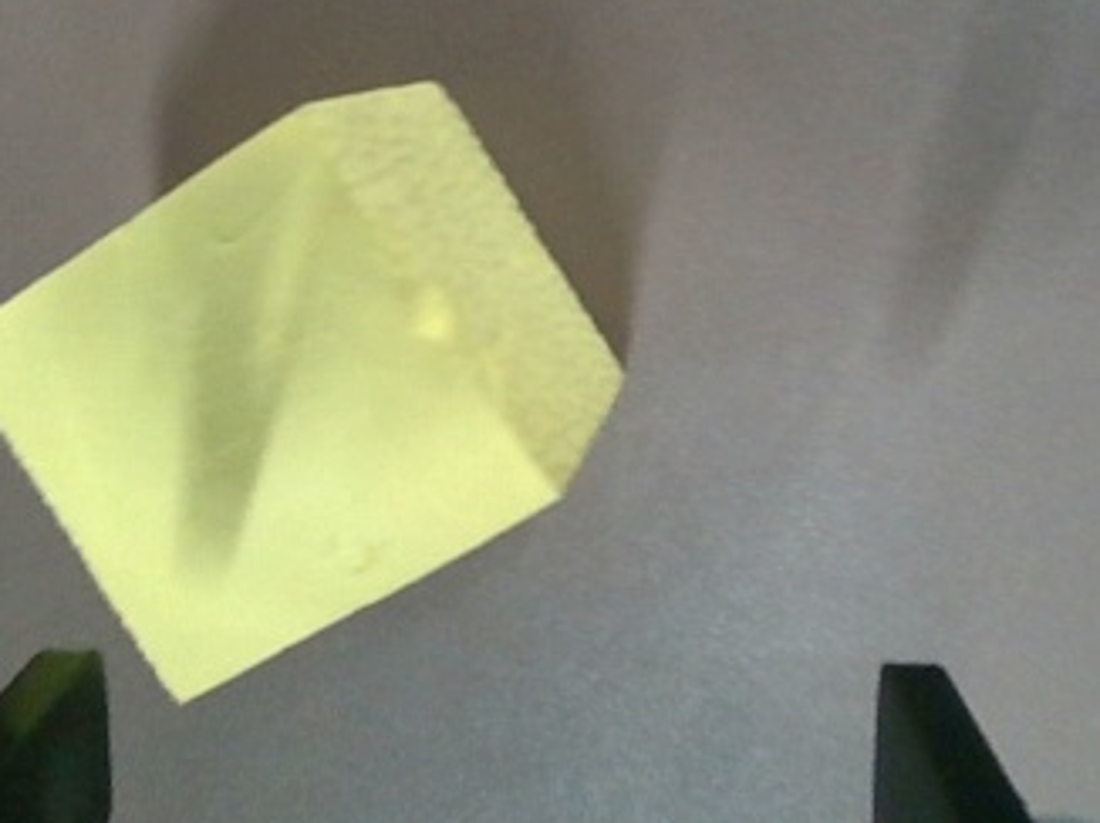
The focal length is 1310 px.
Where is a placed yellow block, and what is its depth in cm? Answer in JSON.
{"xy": [322, 372], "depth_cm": 16.7}
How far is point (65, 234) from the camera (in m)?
0.235
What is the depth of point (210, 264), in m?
0.167
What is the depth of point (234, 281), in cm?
16.6
